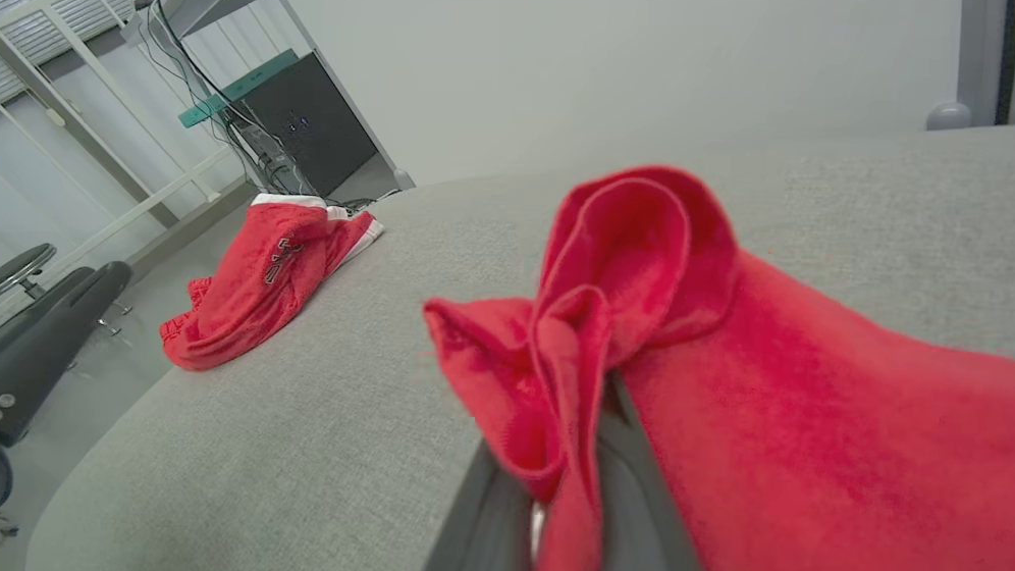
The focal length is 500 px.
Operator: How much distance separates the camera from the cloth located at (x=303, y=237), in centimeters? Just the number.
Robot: 42.6
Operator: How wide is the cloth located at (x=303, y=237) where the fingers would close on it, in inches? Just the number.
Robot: 3.2
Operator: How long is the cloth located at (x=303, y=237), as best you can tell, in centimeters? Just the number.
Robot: 18.5
